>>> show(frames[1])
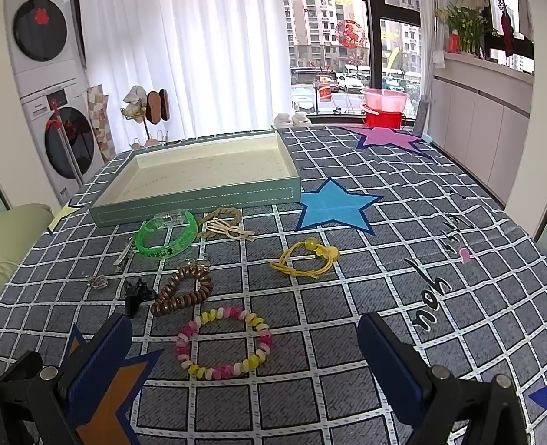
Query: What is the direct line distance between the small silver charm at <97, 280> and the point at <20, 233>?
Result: 51.2 centimetres
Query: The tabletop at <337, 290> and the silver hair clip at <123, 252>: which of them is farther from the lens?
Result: the silver hair clip
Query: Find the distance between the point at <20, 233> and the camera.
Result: 45.6 centimetres
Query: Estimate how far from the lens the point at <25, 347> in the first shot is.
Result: 15.8 centimetres
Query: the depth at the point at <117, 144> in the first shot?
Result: 189.7 centimetres
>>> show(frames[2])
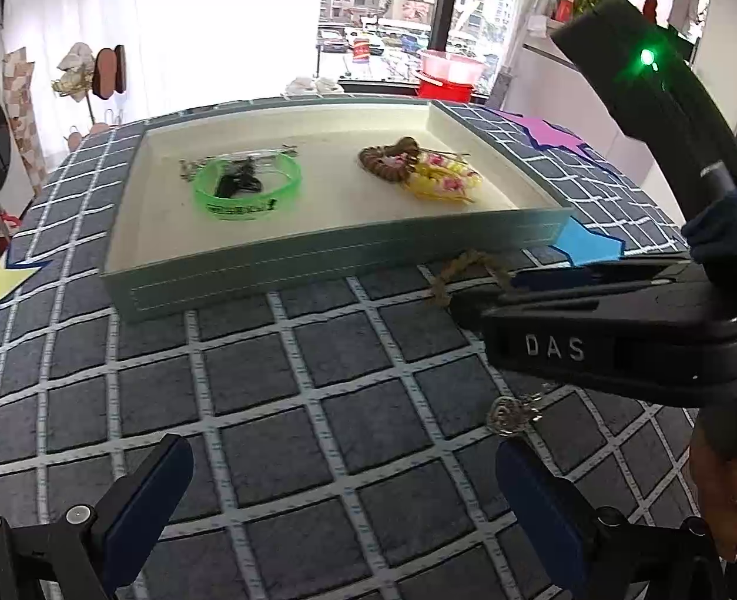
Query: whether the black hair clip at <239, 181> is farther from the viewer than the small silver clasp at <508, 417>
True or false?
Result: true
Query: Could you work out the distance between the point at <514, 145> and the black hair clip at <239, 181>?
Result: 33.2 centimetres
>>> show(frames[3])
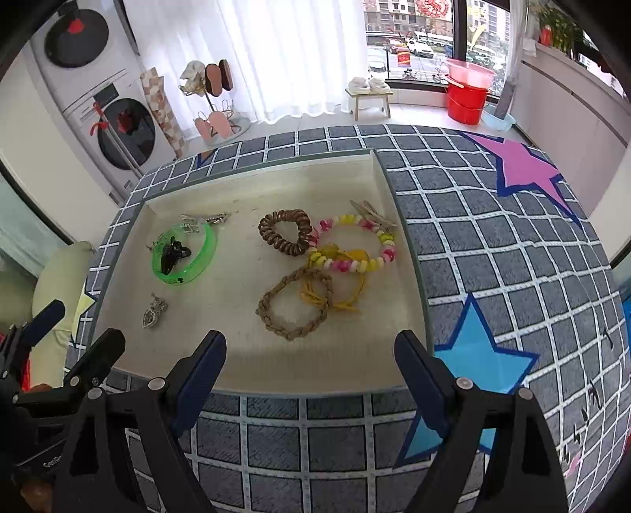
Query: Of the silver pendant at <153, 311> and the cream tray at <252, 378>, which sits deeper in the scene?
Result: the silver pendant
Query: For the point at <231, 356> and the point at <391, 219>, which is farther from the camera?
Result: the point at <391, 219>
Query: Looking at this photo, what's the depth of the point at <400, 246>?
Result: 17.3 centimetres
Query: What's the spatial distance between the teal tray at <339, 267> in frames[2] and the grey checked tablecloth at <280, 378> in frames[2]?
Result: 6.5 centimetres
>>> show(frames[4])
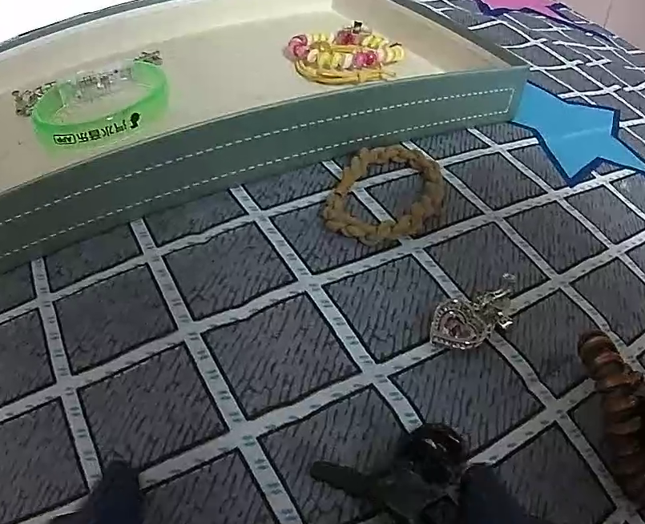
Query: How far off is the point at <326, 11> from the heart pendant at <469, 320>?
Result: 31.3 centimetres
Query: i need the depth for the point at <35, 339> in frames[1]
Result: 16.8 centimetres
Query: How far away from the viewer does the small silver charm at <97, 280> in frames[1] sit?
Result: 23.6 centimetres
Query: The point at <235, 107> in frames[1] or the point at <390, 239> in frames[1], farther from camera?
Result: the point at <235, 107> in frames[1]
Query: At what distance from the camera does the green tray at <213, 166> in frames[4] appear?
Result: 18.7 centimetres
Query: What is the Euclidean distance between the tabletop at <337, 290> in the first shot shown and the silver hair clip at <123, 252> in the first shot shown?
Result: 23.6 centimetres
